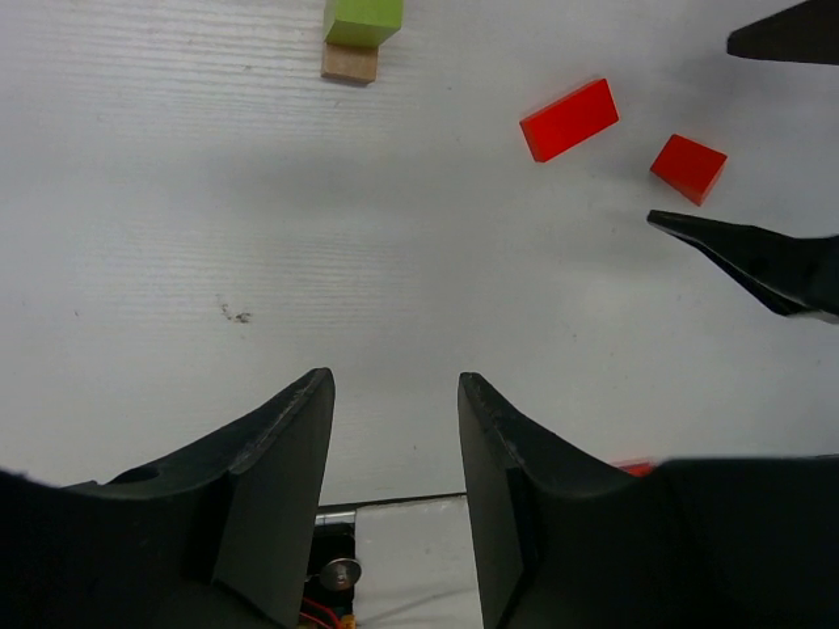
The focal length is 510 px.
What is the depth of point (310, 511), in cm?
12.2
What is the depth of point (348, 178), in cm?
27.7
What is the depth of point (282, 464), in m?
0.098
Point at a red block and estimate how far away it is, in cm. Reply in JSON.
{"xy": [686, 164], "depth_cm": 30.6}
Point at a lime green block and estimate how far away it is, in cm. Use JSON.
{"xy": [354, 22], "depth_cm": 18.9}
